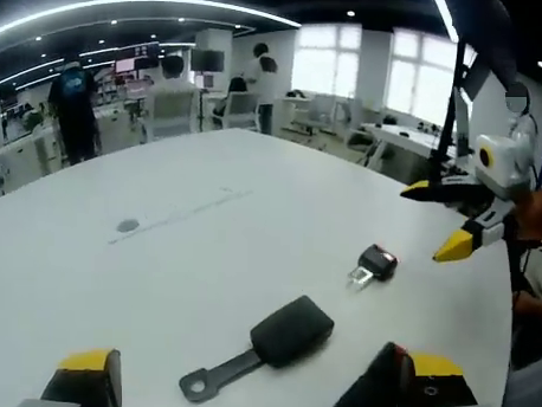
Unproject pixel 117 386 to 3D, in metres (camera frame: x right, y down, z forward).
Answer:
(-0.060, 0.070, 0.064)

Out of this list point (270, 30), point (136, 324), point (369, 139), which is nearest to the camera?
point (136, 324)

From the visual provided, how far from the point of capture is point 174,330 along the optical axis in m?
0.22

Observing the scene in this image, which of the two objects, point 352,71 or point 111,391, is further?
point 352,71

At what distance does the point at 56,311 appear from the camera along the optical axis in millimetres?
197

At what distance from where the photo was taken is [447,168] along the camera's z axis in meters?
0.67

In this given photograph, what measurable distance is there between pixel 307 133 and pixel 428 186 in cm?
373.7

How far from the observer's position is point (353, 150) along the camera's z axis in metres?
2.73

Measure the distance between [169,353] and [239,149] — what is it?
67.8 centimetres

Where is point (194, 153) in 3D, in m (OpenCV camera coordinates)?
(-0.233, -0.160, 0.739)

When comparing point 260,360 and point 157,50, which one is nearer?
point 260,360

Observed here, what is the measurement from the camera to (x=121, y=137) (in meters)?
2.30

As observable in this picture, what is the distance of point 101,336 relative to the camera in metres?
0.19

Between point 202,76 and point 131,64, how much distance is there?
3.382 ft

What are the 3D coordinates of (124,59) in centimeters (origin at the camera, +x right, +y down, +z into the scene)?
(-184.2, -196.7, 246.7)

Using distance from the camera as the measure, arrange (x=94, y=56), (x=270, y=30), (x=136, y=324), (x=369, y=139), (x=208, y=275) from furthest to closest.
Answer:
(x=270, y=30) > (x=94, y=56) > (x=369, y=139) > (x=208, y=275) > (x=136, y=324)

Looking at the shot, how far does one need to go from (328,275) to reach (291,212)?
161mm

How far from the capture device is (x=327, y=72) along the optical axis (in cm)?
417.5

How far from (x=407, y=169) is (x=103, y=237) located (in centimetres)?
238.3

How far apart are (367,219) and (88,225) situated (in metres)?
0.53

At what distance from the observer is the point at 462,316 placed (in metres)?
0.25

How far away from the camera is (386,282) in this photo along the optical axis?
30.8cm

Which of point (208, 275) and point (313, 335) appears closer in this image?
point (313, 335)
